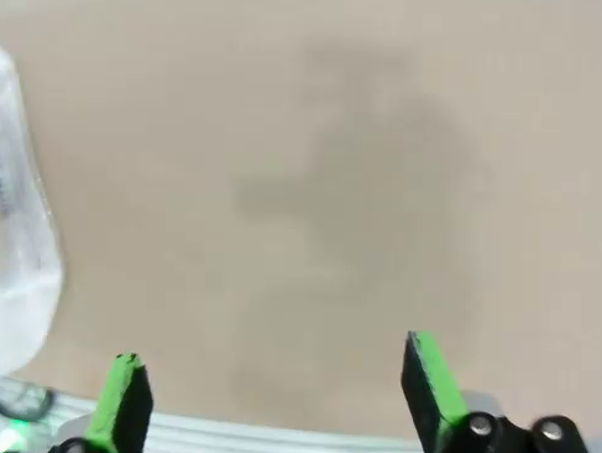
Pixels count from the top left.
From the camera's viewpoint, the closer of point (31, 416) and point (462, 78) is point (462, 78).
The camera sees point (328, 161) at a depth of 394 millimeters.
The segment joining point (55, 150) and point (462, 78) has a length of 404 millimeters.
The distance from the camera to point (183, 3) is 372 millimeters.
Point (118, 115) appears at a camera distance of 399 millimeters.
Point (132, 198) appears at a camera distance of 415 millimeters.
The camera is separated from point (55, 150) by 413 millimeters.
